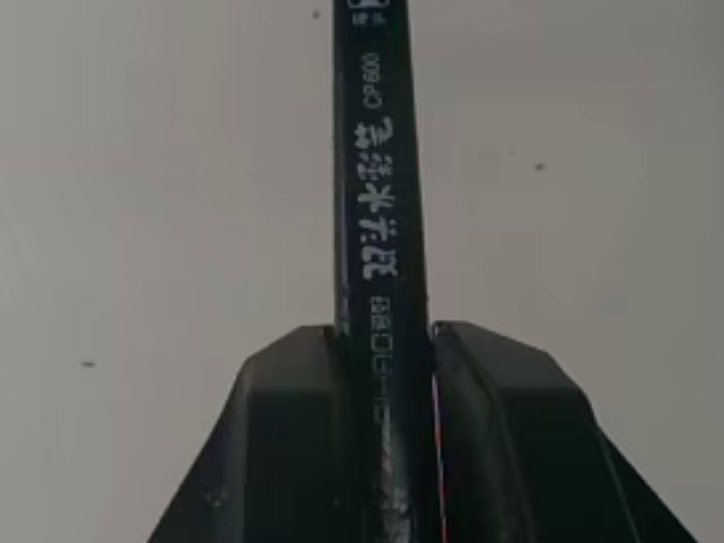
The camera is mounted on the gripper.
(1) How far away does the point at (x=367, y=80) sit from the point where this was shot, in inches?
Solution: Its depth is about 4.4 in.
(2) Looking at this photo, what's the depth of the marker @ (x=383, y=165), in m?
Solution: The marker @ (x=383, y=165) sits about 0.106 m away.
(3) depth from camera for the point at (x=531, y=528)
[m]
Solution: Somewhere near 0.067 m.
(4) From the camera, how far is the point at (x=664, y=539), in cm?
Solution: It's 6.8 cm away.
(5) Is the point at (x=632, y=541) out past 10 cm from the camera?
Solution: No
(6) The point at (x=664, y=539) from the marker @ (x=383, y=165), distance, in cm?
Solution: Close to 5.0 cm.
